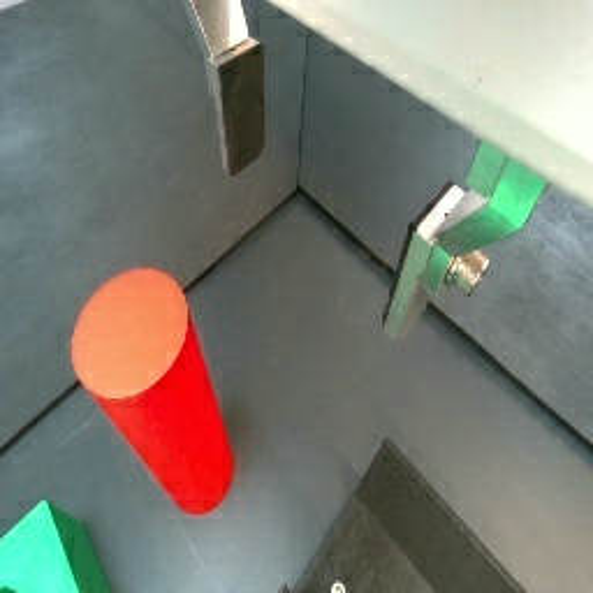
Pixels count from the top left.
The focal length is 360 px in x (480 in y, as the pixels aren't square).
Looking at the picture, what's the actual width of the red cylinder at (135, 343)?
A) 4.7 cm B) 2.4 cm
A
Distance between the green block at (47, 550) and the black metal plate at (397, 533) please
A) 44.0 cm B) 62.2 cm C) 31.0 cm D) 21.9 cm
D
